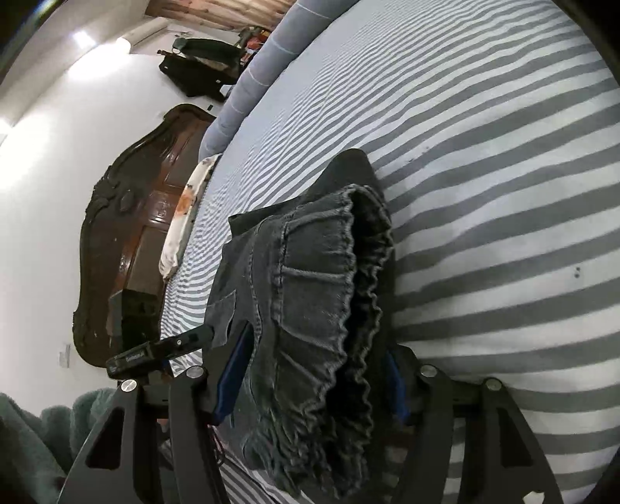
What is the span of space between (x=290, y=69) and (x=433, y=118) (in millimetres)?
702

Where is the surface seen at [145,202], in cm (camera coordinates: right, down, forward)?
(-109.4, -40.8, 129.0)

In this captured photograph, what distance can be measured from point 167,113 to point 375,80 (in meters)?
2.20

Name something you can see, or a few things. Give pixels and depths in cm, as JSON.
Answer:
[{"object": "gathered waistband", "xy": [329, 310], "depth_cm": 9.4}, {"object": "dark carved wooden board", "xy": [128, 232], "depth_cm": 120.1}]

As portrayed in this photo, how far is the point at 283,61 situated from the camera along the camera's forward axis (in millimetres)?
651

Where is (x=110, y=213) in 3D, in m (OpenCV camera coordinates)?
(-1.325, -0.328, 1.157)

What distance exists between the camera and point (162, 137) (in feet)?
4.75

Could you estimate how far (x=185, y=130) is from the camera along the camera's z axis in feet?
5.07

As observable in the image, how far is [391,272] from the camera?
0.10 meters

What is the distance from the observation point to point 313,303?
101mm

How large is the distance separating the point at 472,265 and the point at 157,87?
2.68 m

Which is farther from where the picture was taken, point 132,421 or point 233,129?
point 233,129

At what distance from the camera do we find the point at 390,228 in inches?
4.11

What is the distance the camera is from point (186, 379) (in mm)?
69

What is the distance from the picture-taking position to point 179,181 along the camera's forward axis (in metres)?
1.42

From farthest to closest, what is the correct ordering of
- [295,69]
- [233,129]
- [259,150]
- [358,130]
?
[233,129] > [295,69] > [259,150] > [358,130]

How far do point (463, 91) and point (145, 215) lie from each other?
1667 mm
